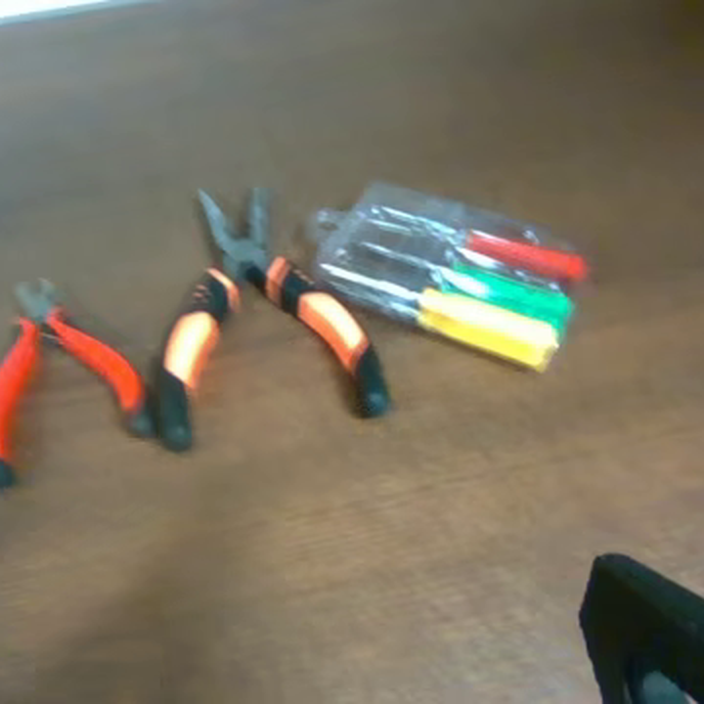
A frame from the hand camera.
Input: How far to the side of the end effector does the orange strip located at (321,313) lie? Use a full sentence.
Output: The lateral move that lines the hand up with the orange strip located at (321,313) is 0.017 m right.
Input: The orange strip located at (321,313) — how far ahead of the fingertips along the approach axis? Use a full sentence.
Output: The orange strip located at (321,313) lies ahead of the gripper tips, along the gripper axis, by 0.188 m.
